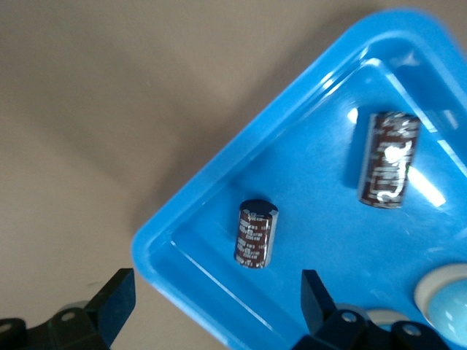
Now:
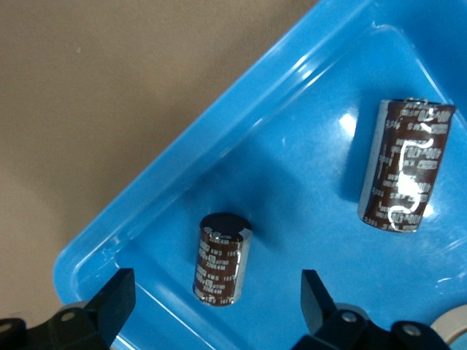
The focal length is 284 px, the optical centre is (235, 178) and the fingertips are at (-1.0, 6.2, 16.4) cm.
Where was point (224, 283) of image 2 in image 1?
[259, 250]
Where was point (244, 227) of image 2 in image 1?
[272, 209]
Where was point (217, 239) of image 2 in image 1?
[253, 217]
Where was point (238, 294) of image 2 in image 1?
[268, 259]
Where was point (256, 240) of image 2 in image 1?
[281, 219]
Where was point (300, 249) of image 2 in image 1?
[314, 225]
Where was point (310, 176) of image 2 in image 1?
[320, 170]
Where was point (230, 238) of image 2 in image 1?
[263, 216]
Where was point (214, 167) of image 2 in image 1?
[248, 166]
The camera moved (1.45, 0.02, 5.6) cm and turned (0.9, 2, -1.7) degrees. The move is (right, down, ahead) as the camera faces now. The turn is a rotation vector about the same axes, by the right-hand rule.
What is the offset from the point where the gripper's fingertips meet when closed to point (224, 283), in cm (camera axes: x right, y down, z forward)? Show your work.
Match in image 1: (259, 250)
Lens distortion: small
With the camera's turn undone = (259, 250) rotated by (-0.9, -2, 1.7) degrees = (247, 255)
Shift in y = 255 - 283 = -28 px
Pixels from centre = 255 - 178 = 77 px
Depth = (focal length * move down - pixels from centre * move ahead) / shift = (284 * 0.02 - 77 * 5.6) / (-28) = (5.68 - 431.2) / (-28) = -425.52 / (-28) = 15.2 cm
Right of the camera = (x - centre x) * depth / focal length = (224 - 235) * 15.2 / 284 = -0.6 cm
Down from the camera = (y - centre y) * depth / focal length = (283 - 178) * 15.2 / 284 = 5.6 cm
Offset = (right, down, depth) - fingertips = (-0.6, 5.6, 15.2) - (-1.0, 6.2, 16.4) = (0.4, -0.6, -1.2) cm
Between the fingers? yes
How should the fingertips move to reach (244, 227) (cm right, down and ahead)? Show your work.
Match in image 1: (272, 209)
Lens distortion: small
With the camera's turn undone = (272, 209) rotated by (-0.9, -2, 1.7) degrees = (261, 214)
Shift in x = 261 - 244 = 17 px
Pixels from centre = 261 - 235 = 26 px
Depth = (focal length * move right - pixels from centre * move ahead) / shift = (284 * 1.45 - 26 * 5.6) / 17 = (411.8 - 145.6) / 17 = 266.2 / 17 = 15.7 cm
Right of the camera = (x - centre x) * depth / focal length = (244 - 235) * 15.7 / 284 = 0.5 cm
Down from the camera = (y - centre y) * depth / focal length = (227 - 178) * 15.7 / 284 = 2.7 cm
Offset = (right, down, depth) - fingertips = (0.5, 2.7, 15.7) - (-1.0, 6.2, 16.4) = (1.5, -3.5, -0.7) cm
Between the fingers? no
